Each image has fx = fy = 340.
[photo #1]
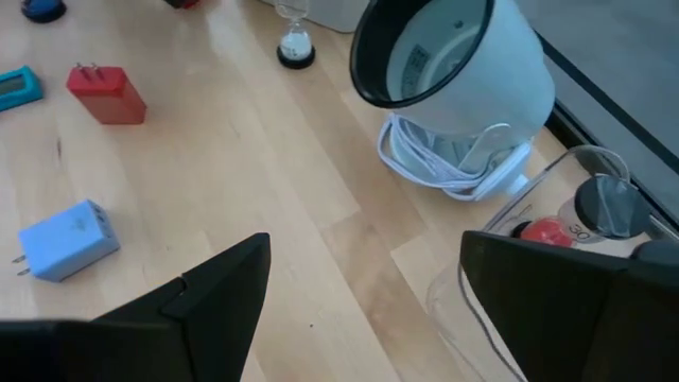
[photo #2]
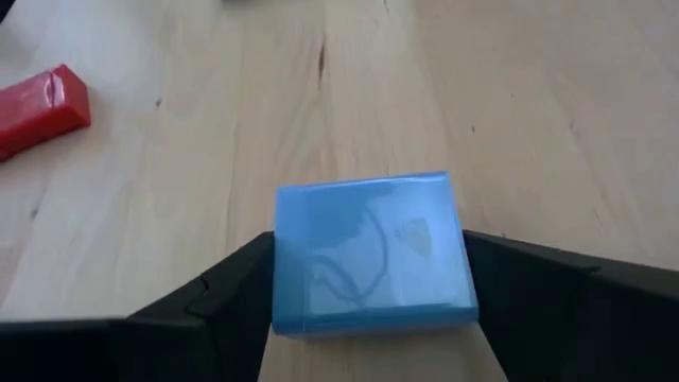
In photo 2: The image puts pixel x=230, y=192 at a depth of 14.8 cm.
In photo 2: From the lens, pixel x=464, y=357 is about 10.6 cm away.
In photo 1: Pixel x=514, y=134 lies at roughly 26.5 cm from the camera.
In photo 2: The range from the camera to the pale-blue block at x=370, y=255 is 9.7 cm.
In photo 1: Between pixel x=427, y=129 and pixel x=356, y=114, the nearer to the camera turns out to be pixel x=427, y=129.
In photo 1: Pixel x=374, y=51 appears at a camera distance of 27.3 cm.
